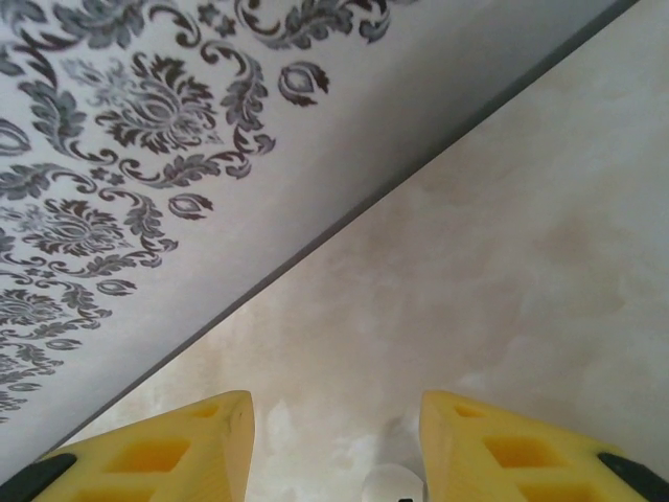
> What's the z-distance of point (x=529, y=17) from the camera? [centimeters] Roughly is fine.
11cm
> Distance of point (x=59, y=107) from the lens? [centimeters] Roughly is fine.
10cm
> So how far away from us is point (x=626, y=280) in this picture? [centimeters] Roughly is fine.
9cm
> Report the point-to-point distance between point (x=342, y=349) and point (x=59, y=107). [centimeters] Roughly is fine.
11cm
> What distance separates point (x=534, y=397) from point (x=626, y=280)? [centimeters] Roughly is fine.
3cm
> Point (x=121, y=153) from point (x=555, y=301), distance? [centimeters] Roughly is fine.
12cm
